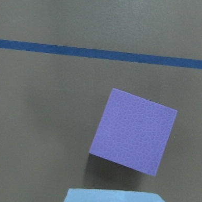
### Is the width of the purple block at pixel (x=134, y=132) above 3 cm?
yes

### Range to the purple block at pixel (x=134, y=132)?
Somewhere near 0.212 m.

